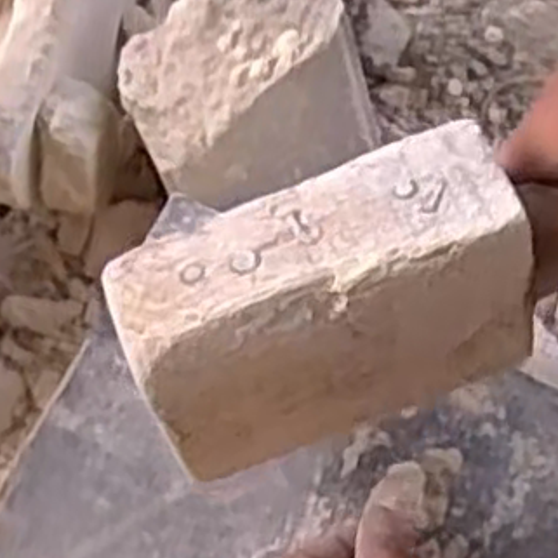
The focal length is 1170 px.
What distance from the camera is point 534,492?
1.586 ft

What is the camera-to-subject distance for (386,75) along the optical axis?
2.066 feet

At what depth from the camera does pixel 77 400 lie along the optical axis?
0.521 metres

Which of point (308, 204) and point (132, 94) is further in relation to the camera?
point (132, 94)

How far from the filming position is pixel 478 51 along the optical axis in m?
0.628

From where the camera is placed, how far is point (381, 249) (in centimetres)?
37.6

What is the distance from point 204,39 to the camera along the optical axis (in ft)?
1.805

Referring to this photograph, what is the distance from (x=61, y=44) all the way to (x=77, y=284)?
0.380 ft

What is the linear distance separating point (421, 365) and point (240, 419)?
0.228 ft

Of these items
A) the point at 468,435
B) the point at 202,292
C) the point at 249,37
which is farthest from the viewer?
the point at 249,37

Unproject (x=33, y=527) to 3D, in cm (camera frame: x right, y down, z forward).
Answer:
(-10.4, 10.6, 50.5)

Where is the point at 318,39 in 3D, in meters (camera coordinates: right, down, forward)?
(0.018, -0.106, 0.534)

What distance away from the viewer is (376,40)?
0.637 m

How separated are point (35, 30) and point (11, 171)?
6.5 centimetres

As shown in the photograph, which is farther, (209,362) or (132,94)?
(132,94)

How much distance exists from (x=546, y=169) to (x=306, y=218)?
0.091 m

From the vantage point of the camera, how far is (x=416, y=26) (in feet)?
2.097

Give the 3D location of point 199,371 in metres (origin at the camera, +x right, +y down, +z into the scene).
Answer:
(-0.026, 0.030, 0.386)

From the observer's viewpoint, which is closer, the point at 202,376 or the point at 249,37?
the point at 202,376

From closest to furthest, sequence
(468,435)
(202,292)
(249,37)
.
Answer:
1. (202,292)
2. (468,435)
3. (249,37)

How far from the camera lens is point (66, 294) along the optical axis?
1.975 feet

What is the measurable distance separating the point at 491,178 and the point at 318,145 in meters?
0.186

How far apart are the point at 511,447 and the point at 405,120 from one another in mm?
205
